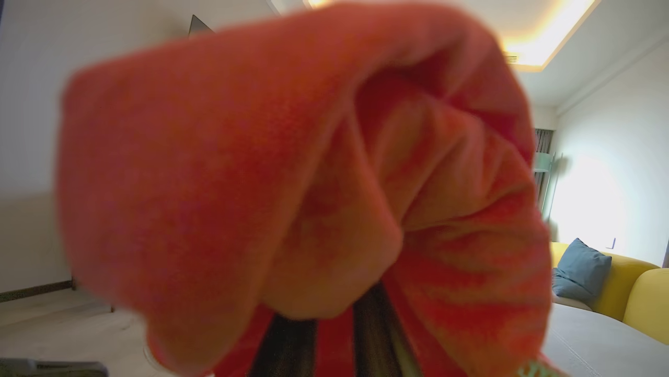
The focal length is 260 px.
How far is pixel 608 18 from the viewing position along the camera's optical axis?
5.881ft

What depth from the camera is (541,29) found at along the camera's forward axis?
2.234 m

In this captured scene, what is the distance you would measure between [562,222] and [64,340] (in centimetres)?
356.7

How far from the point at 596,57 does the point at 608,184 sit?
115.6 centimetres

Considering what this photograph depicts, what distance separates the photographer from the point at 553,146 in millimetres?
2922

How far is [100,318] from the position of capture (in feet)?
3.474

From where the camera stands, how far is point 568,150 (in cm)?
258.0

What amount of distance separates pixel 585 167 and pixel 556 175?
475mm

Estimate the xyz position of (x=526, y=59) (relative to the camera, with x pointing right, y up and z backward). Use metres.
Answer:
(1.997, 1.333, -2.625)

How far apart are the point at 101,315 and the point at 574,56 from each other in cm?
381.9

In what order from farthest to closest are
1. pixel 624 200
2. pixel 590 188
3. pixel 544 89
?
pixel 544 89 > pixel 590 188 > pixel 624 200

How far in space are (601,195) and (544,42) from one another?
1.473m

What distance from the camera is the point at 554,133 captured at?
9.713 feet

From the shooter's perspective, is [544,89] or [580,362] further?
[544,89]

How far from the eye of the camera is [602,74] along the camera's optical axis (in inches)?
88.68

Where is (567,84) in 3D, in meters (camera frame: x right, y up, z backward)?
(2.458, 1.090, -2.644)

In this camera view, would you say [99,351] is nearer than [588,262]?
Yes

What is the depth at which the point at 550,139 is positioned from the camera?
2997 millimetres

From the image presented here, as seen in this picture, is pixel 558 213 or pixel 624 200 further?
pixel 558 213

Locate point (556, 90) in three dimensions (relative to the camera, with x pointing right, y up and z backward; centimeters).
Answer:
(246.3, 107.7, -279.5)

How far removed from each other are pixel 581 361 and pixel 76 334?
5.732 ft

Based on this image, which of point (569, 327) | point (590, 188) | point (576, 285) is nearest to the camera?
point (569, 327)

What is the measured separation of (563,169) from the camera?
261.8cm
